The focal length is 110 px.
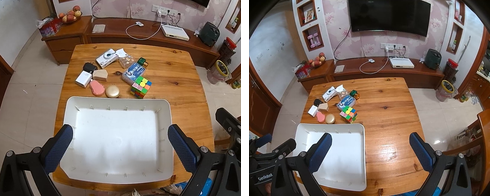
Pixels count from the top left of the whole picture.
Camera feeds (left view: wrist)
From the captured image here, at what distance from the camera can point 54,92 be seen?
3.666 feet

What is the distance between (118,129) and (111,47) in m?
0.390

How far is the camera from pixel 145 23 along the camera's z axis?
113.0cm

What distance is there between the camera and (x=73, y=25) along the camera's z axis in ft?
2.983

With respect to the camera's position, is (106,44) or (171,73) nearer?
(171,73)

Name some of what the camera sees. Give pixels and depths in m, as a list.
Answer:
- black plug (89,67): 0.440 m
- white charger (83,79): 0.414 m
- round gold case (112,91): 0.408 m
- beige block (101,75): 0.426 m
- multicoloured puzzle cube (141,87): 0.378 m
- empty white tray (119,100): 0.332 m

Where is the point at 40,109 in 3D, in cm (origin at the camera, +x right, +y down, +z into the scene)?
(-88.0, 13.5, 102.5)

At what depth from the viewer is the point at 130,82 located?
424mm

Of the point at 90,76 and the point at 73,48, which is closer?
the point at 90,76

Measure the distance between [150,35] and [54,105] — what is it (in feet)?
4.044

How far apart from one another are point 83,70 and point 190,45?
121.5 centimetres

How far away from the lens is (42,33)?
0.779 meters

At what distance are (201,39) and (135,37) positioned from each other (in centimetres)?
94.5

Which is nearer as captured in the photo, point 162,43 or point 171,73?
point 171,73

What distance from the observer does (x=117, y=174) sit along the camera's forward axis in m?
0.303

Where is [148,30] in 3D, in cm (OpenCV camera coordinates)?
(31.3, -73.3, 106.2)

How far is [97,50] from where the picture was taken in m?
0.512

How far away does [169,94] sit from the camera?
0.431 metres
